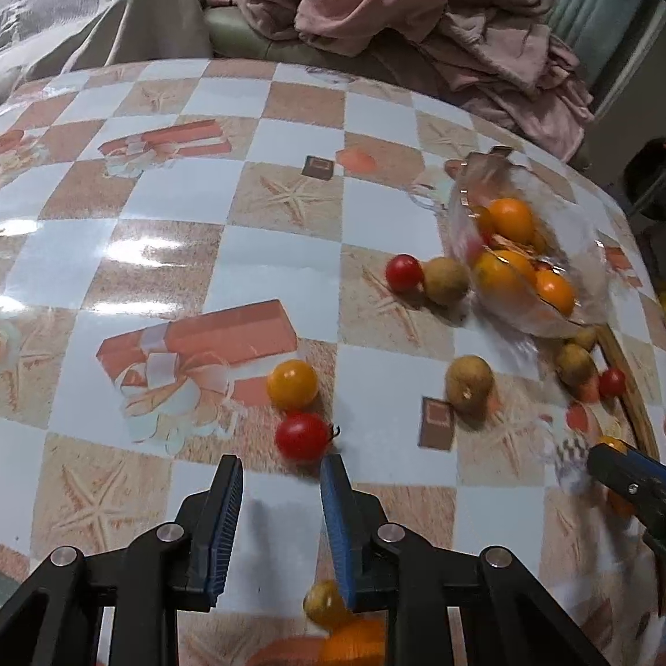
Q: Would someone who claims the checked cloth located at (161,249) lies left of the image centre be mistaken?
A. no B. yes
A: A
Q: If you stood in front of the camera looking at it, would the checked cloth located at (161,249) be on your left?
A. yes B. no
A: B
